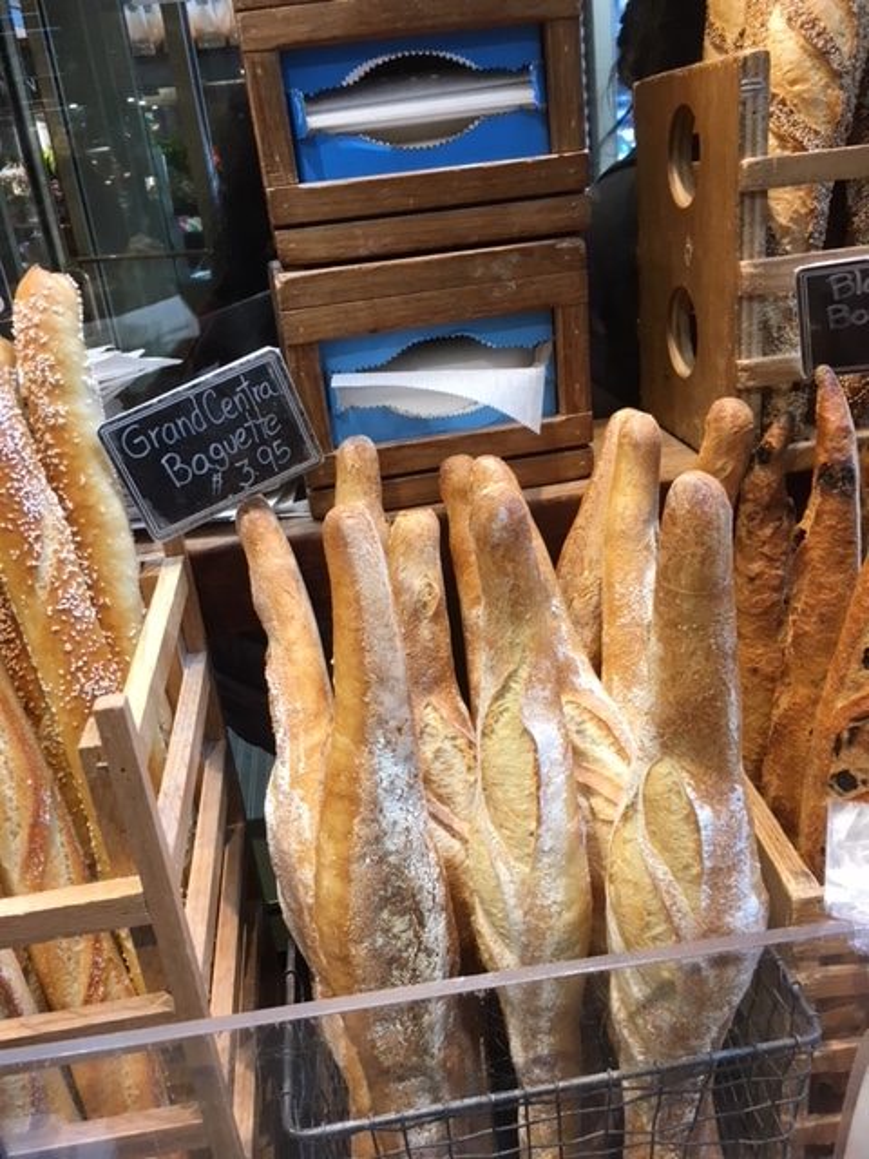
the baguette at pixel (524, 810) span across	0.068 m.
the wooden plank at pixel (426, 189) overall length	0.249 m.
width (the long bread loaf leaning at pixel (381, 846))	0.070 m.
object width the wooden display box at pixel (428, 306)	0.244 m.
